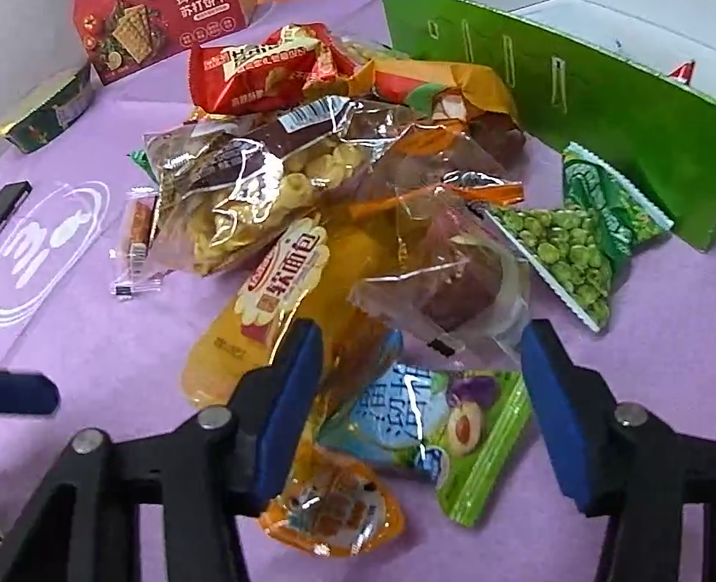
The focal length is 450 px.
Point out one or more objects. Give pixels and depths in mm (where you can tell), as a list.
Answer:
- tin [49, 111]: 415 mm
- clear-wrapped brown cake [461, 283]
- blue-green plum packet [432, 429]: 123 mm
- green pea packet [571, 246]: 144 mm
- open green box [622, 115]: 151 mm
- red cracker box [162, 6]: 440 mm

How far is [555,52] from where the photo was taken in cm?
16.4

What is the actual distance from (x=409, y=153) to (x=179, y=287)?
0.138m

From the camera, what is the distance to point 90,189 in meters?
0.323

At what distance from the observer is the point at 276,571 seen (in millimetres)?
129

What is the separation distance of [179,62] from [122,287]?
1.191 feet

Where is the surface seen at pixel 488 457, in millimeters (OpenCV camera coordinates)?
(36, 50, 120)

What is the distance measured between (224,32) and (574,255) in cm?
51.9

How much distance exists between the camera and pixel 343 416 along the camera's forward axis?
0.445 feet

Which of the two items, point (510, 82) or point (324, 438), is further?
point (510, 82)

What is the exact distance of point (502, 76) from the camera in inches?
8.35

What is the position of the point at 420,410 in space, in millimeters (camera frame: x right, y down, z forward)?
(17, 35, 125)

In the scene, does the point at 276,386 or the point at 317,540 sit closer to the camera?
the point at 276,386

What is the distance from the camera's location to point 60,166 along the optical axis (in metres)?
0.379

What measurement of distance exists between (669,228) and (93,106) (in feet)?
1.961

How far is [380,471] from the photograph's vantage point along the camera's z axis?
142mm

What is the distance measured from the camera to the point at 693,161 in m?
0.129

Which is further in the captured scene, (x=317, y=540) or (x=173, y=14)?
(x=173, y=14)
